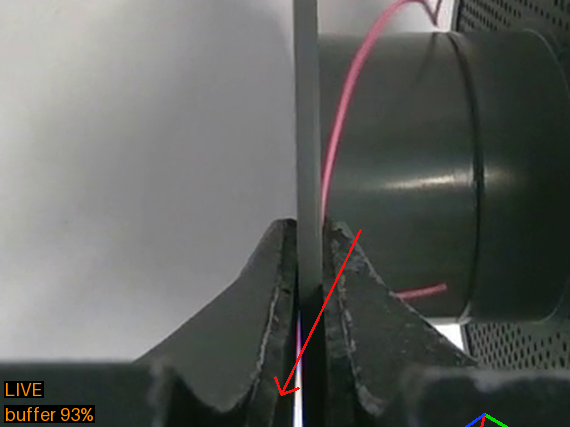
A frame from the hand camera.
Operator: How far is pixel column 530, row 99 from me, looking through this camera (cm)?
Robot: Roughly 18.1 centimetres.
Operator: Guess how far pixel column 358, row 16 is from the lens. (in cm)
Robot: Roughly 30.2 centimetres.
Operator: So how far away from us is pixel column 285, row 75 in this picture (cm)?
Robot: Roughly 30.1 centimetres.
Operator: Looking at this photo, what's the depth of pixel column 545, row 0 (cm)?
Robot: Roughly 18.2 centimetres.
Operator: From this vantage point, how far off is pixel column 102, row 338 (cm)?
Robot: Roughly 29.7 centimetres.
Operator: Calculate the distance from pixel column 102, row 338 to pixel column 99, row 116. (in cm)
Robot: Roughly 8.7 centimetres.
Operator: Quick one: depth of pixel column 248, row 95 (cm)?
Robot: Roughly 29.9 centimetres.
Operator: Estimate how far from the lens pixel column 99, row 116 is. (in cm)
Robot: Roughly 29.1 centimetres.
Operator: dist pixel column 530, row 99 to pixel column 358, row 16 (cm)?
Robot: Roughly 13.6 centimetres.
